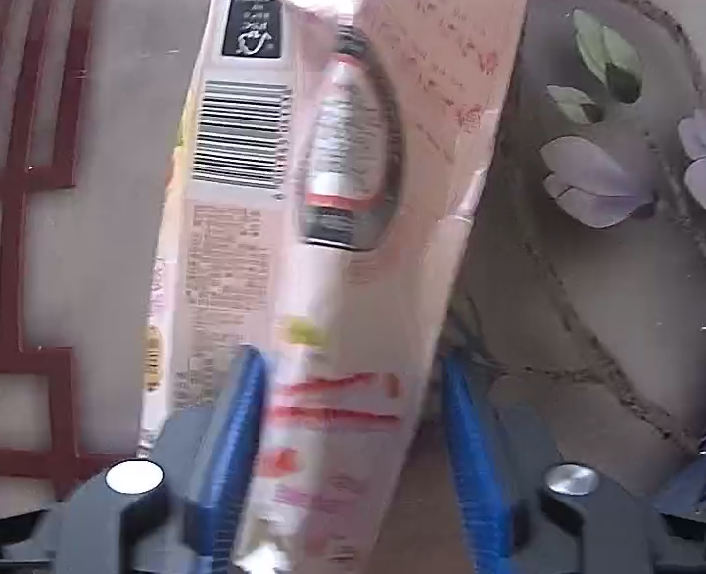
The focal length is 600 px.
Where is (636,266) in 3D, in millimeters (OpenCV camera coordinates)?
(77, -4, 152)

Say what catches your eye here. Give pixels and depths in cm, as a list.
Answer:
- tall pink snack bag [345, 186]: 10.4 cm

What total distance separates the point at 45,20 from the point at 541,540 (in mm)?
194

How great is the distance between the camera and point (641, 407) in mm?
145

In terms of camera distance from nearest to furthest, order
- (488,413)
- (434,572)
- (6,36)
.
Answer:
(488,413) → (434,572) → (6,36)

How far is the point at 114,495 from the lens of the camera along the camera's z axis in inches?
2.98

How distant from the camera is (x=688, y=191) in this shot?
0.156 m

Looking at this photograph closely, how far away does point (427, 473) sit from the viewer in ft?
0.466

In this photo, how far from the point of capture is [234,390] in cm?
10.1

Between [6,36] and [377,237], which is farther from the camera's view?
[6,36]

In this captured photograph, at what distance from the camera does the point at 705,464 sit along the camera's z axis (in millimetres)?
142

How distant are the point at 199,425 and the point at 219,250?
0.037 metres

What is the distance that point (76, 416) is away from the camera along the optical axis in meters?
0.142

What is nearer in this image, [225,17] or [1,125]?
[225,17]

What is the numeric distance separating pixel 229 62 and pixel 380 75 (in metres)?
0.033

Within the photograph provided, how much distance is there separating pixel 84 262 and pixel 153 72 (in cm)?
5.8

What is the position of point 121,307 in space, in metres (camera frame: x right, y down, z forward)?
(-0.059, 0.006, 0.148)

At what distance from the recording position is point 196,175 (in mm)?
117
